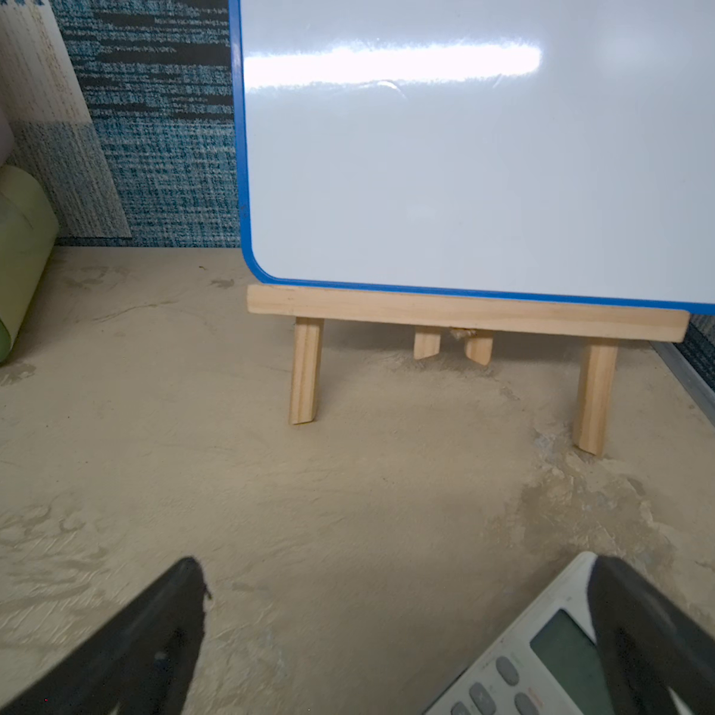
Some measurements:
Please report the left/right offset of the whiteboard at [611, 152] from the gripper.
10.1 centimeters right

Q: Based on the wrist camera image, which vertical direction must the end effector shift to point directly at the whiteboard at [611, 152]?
Up

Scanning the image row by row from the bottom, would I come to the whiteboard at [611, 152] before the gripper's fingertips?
No

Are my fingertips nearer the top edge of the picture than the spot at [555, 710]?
Yes

